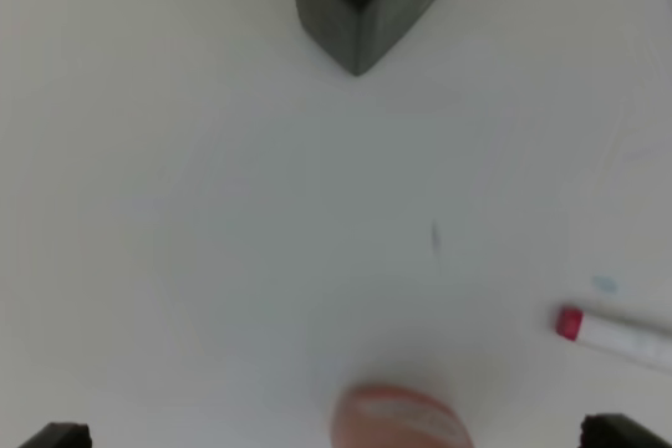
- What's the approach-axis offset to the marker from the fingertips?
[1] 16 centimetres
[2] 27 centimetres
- 1
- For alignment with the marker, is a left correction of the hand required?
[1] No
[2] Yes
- 1
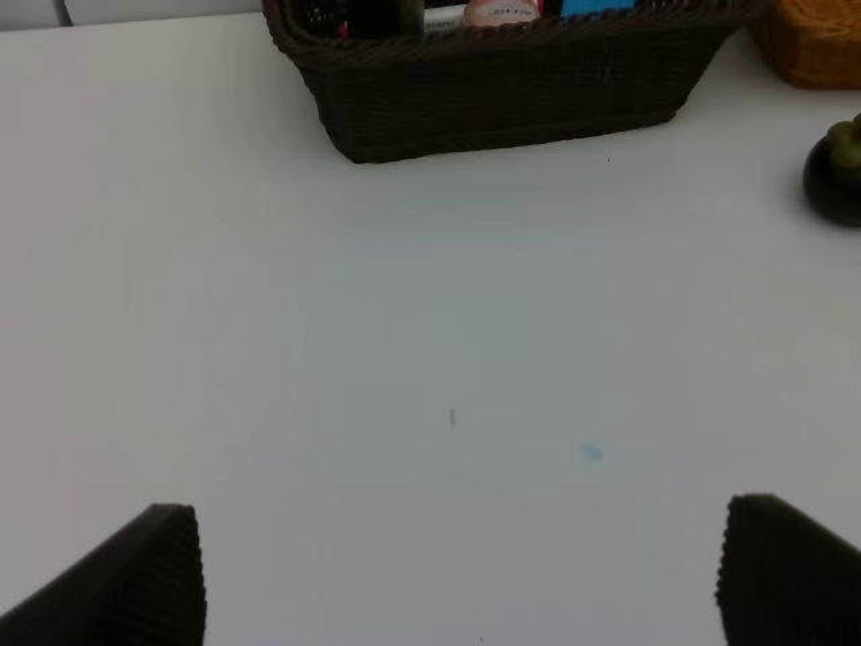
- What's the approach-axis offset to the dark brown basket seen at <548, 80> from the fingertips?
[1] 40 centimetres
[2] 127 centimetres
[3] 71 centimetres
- 1
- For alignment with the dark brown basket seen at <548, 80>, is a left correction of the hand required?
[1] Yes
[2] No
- 2
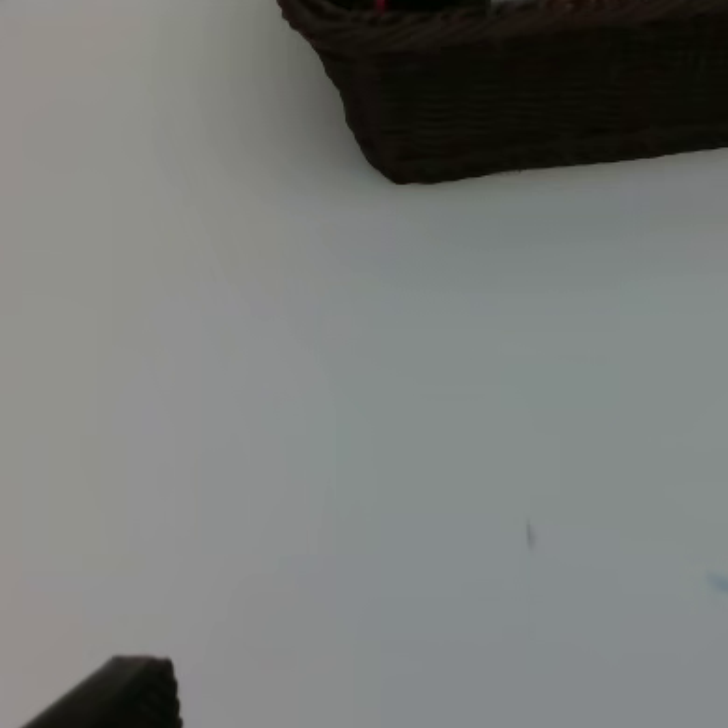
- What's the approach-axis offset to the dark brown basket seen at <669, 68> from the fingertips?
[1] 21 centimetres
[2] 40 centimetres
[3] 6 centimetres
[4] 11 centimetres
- 2
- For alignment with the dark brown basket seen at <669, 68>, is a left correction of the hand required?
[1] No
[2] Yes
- 1
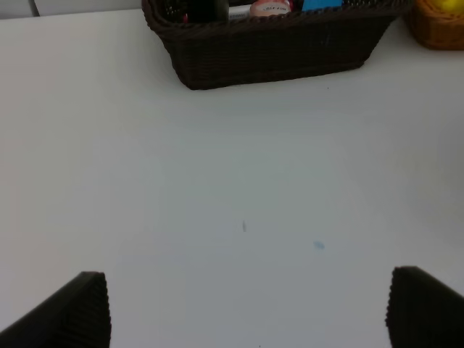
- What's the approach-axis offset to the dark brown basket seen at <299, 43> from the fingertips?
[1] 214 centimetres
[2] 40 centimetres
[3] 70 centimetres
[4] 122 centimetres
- 2
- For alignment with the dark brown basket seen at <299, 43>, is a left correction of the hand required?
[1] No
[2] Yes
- 1
